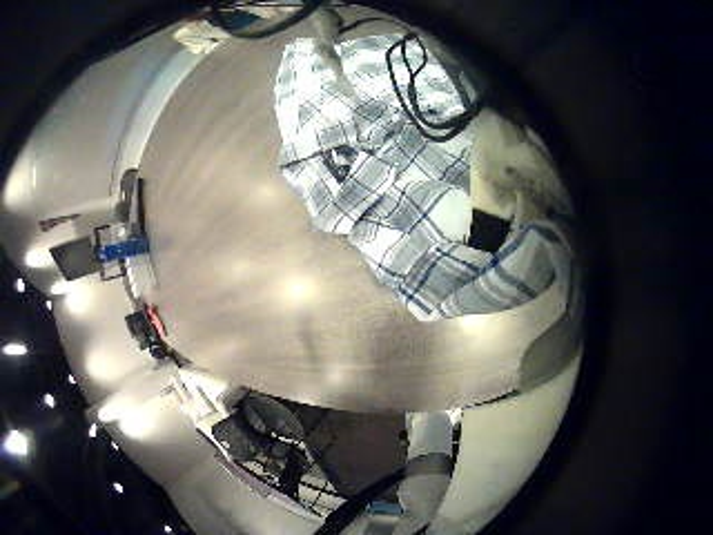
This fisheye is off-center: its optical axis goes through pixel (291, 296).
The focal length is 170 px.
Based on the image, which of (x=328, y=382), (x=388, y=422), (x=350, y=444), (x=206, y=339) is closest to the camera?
(x=328, y=382)

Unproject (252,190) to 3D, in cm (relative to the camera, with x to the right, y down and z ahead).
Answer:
(-6.0, -16.9, 23.4)

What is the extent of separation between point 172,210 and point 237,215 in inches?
12.41

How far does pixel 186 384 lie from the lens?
7.521 feet

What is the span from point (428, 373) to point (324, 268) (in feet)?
0.671

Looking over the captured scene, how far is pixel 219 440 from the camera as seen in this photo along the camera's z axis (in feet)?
3.211

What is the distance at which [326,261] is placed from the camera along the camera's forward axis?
209 mm

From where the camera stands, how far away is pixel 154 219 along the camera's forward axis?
0.505m

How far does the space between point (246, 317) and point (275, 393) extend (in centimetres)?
19.9

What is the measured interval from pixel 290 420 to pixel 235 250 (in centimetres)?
117.9

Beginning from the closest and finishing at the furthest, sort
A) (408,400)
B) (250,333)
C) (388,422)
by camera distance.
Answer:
1. (408,400)
2. (250,333)
3. (388,422)

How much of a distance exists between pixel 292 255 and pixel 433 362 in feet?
0.791

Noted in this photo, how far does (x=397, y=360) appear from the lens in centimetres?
19.1

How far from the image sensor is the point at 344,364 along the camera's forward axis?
0.782 feet

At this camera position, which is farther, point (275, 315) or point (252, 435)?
point (252, 435)

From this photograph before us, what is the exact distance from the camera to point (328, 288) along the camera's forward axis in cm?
21.8

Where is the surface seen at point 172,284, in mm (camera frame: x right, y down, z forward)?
(-427, -45, 526)

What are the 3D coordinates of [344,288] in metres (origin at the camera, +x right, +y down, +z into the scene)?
(0.068, -0.010, 0.206)

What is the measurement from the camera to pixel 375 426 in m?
1.199

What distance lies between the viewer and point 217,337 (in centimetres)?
43.6

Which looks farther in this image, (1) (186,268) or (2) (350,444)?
(2) (350,444)

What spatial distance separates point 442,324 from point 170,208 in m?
0.676

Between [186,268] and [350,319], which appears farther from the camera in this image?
[186,268]
